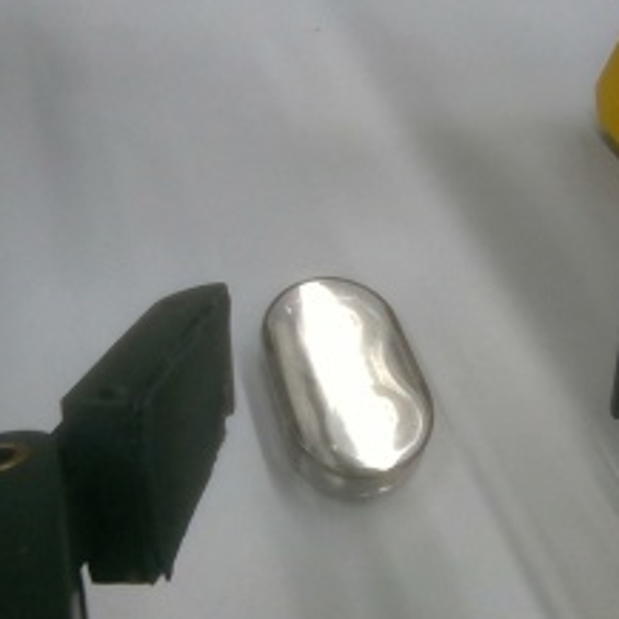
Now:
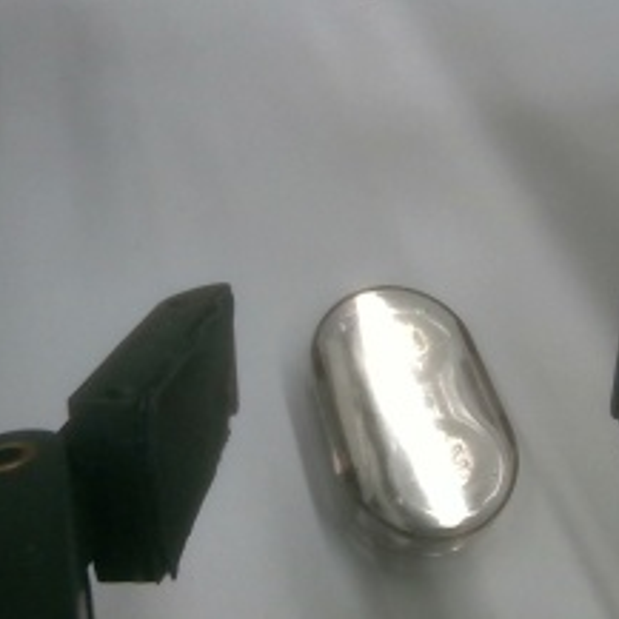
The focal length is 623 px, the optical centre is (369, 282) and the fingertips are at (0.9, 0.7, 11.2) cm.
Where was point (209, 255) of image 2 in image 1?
[172, 255]
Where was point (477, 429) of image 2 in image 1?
[401, 392]
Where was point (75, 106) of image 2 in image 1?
[49, 123]
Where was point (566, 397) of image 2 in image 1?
[481, 373]
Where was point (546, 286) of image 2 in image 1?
[466, 281]
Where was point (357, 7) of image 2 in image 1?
[306, 38]
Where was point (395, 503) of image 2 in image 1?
[330, 449]
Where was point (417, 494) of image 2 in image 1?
[349, 443]
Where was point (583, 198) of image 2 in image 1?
[500, 207]
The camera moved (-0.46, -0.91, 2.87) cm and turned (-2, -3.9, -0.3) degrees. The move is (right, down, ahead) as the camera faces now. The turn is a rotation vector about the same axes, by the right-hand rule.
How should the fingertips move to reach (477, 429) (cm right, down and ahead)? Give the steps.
In image 1: (401, 392)
Lens distortion: small
Without the rotation = (401, 392) rotated by (2, 3.9, 0.3) degrees = (443, 371)
Disparity in y = 371 - 429 = -58 px
Pixels from centre = 371 - 282 = 89 px
Depth = (focal length * move down - pixels from centre * move ahead) / disparity = (623 * (-0.91) - 89 * 2.87) / (-58) = (-566.93 - 255.43) / (-58) = -822.36 / (-58) = 14.2 cm
Right of the camera = (x - centre x) * depth / focal length = (477 - 369) * 14.2 / 623 = 2.5 cm
Down from the camera = (y - centre y) * depth / focal length = (429 - 282) * 14.2 / 623 = 3.4 cm
From the fingertips = (right, down, depth) - fingertips = (2.5, 3.4, 14.2) - (0.9, 0.7, 11.2) = (1.6, 2.7, 3.0) cm
Between the fingers? no
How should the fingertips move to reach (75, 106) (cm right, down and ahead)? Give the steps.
In image 1: (49, 123)
Lens distortion: small
Without the rotation = (49, 123) rotated by (2, 3.9, 0.3) degrees = (99, 104)
Disparity in x = 99 - 75 = 24 px
Pixels from centre = 99 - 369 = -270 px
Depth = (focal length * move right - pixels from centre * move ahead) / disparity = (623 * (-0.46) - (-270) * 2.87) / 24 = (-286.58 - (-774.9)) / 24 = 488.32 / 24 = 20.3 cm
Right of the camera = (x - centre x) * depth / focal length = (75 - 369) * 20.3 / 623 = -9.6 cm
Down from the camera = (y - centre y) * depth / focal length = (106 - 282) * 20.3 / 623 = -5.7 cm
From the fingertips = (right, down, depth) - fingertips = (-9.6, -5.7, 20.3) - (0.9, 0.7, 11.2) = (-10.5, -6.4, 9.1) cm
Between the fingers? no
